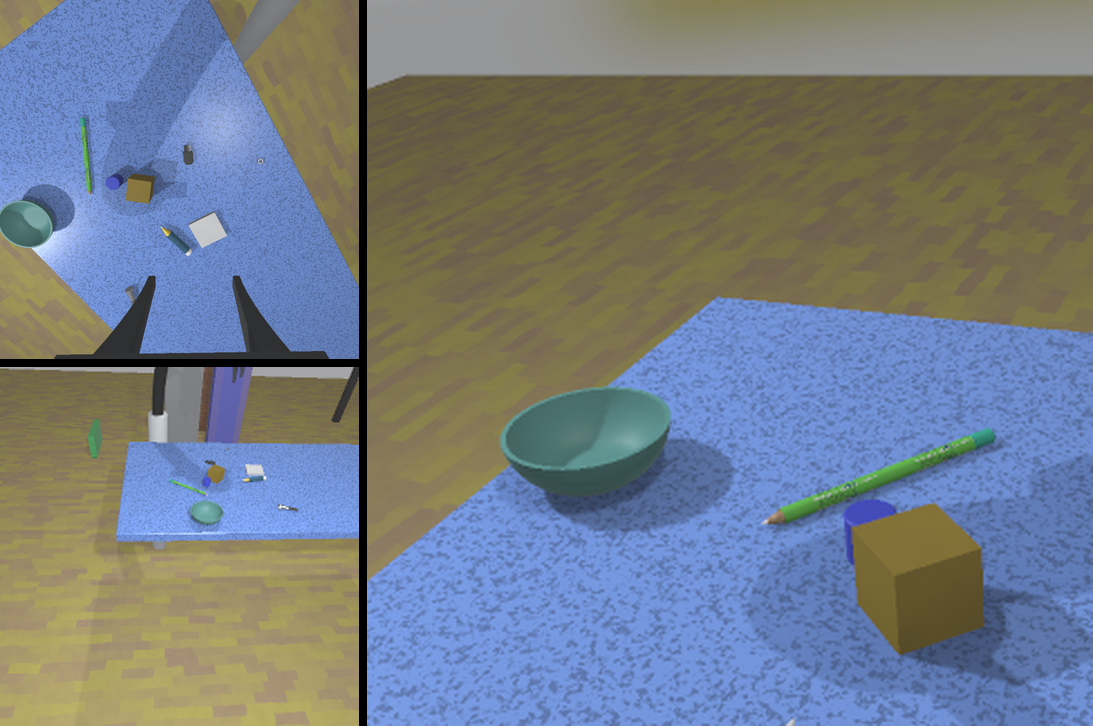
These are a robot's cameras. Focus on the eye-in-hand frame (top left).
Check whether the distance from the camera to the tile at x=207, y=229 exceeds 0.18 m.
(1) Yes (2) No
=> 1
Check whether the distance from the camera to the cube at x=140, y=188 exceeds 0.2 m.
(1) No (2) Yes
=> 2
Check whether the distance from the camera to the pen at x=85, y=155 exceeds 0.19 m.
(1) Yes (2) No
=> 1
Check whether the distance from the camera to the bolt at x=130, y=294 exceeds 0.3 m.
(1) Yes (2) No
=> 1
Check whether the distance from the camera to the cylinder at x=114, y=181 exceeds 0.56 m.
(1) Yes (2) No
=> 2
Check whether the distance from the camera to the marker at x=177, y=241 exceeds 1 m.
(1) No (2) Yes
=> 1
